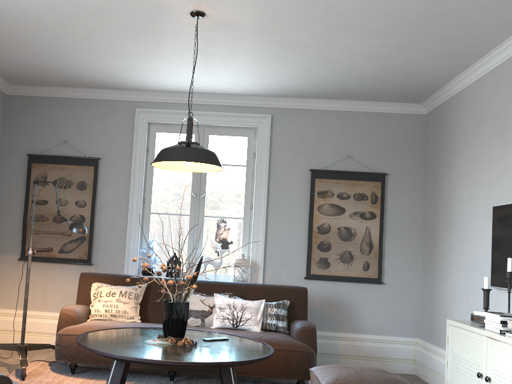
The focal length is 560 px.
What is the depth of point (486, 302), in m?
3.360
